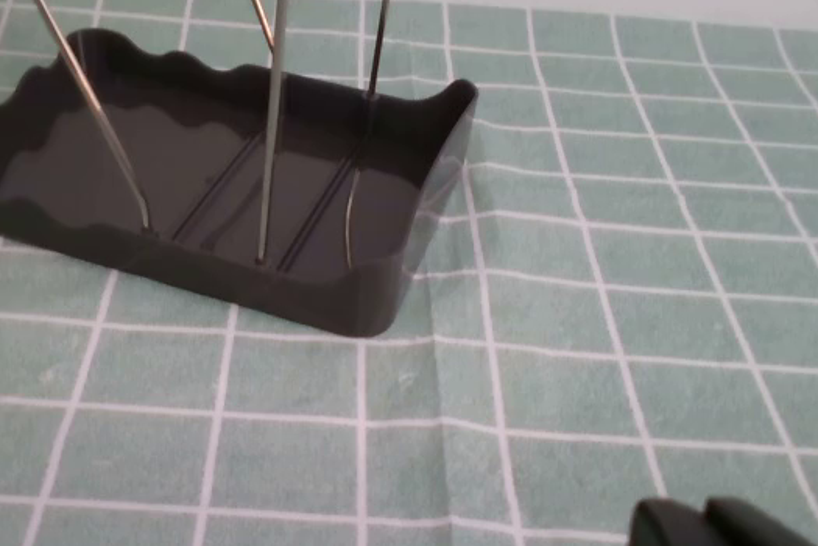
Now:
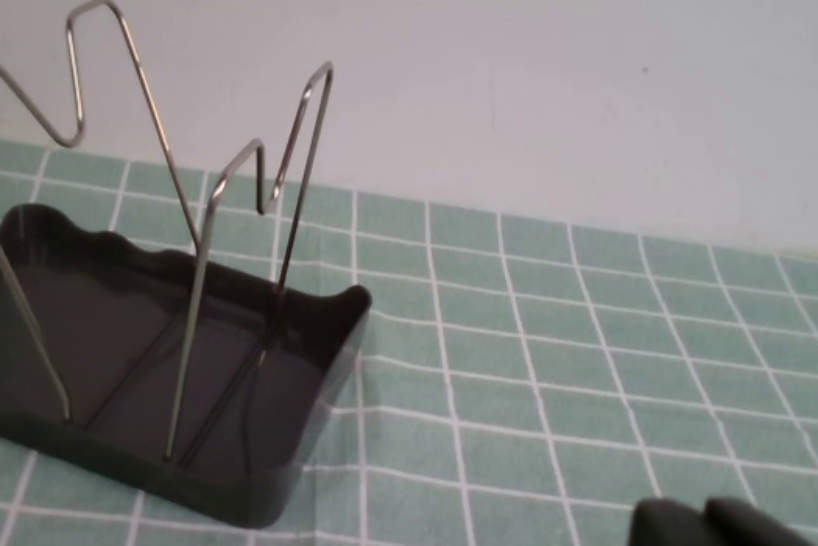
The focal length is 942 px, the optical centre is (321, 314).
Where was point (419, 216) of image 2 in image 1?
[521, 24]
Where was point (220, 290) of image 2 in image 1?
[302, 106]
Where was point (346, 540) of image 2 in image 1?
[470, 344]
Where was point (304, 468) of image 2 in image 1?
[414, 277]
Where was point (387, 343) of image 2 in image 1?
[496, 151]
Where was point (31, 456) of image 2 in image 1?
[112, 275]
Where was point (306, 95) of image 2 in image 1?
out of view
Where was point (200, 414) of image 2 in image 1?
[292, 228]
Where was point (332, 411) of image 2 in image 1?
[440, 220]
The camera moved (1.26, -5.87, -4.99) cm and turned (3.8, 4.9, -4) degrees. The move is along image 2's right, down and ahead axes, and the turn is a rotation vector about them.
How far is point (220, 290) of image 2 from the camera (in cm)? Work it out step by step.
In image 1: (302, 106)
Lens distortion: small
Without the rotation = (302, 106) rotated by (-3.8, -4.9, 4) degrees = (234, 166)
Parallax in y = 166 - 290 = -124 px
Pixels from centre = 166 - 314 = -148 px
Depth = (focal length * move down - pixels from centre * move ahead) / parallax = (942 * (-5.87) - (-148) * (-4.99)) / (-124) = (-5529.54 - 738.52) / (-124) = -6268.06 / (-124) = 50.5 cm
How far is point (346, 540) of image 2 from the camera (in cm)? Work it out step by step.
In image 1: (470, 344)
Lens distortion: small
Without the rotation = (470, 344) rotated by (-3.8, -4.9, 4) degrees = (384, 414)
Parallax in y = 414 - 540 = -126 px
Pixels from centre = 414 - 314 = 100 px
Depth = (focal length * move down - pixels from centre * move ahead) / parallax = (942 * (-5.87) - 100 * (-4.99)) / (-126) = (-5529.54 - (-499)) / (-126) = -5030.54 / (-126) = 39.9 cm
